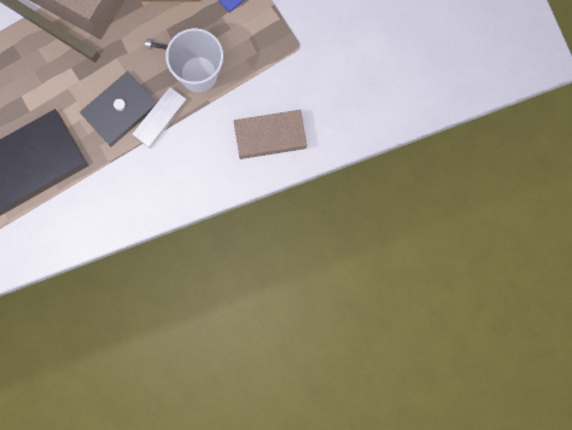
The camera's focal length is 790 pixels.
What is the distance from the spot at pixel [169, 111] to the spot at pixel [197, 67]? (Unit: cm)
7.9 cm
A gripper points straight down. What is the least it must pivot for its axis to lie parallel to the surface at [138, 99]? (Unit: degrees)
90 deg
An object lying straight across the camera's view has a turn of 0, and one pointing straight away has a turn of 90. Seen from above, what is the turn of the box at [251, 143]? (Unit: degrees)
9 deg
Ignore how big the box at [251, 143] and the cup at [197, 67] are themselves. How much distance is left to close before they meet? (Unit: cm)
5.8 cm
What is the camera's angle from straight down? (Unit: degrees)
8 deg
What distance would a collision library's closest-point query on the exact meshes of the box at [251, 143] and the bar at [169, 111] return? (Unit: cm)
7.4 cm
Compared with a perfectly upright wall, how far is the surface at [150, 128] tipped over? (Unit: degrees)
90 deg
